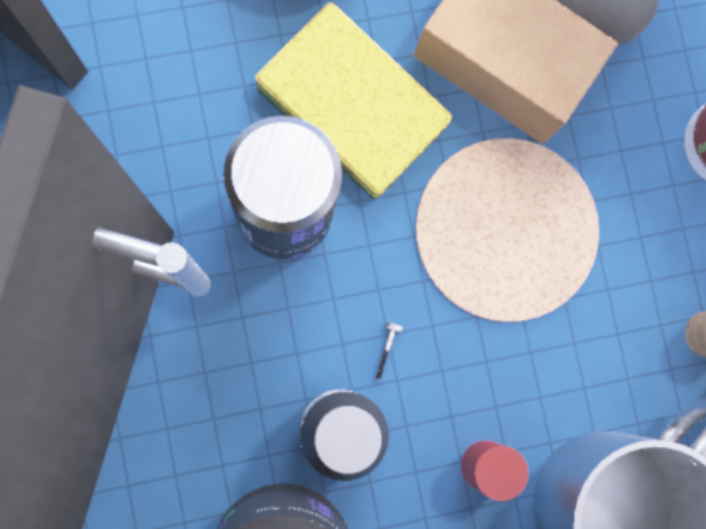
Question: Has the mug near column 643, row 512 got more than 40 centimetres of space between it and the camera?
Answer: Yes

Question: Looking at this photo, is the bottle near column 343, row 435 or the point at column 23, row 172 farther from where the picture was taken?
Answer: The bottle near column 343, row 435

Question: i need the depth for the point at column 78, row 72
Roughly is fine.
Answer: Roughly 65 centimetres

Question: Quick one: depth of the point at column 312, row 61? Roughly is fine.
Answer: Roughly 64 centimetres

Question: Estimate depth: the point at column 609, row 28. Roughly is fine.
Answer: Roughly 64 centimetres

Question: Figure out whether the point at column 161, row 452 or the point at column 339, row 429 is nearer the camera.
Answer: The point at column 339, row 429

Question: If I'm looking through this camera, how far away is the cylinder near column 494, row 470? Roughly is fine.
Answer: Roughly 60 centimetres

Question: Along the viewing direction, how far away is the point at column 389, row 450? Roughly is fine.
Answer: Roughly 65 centimetres

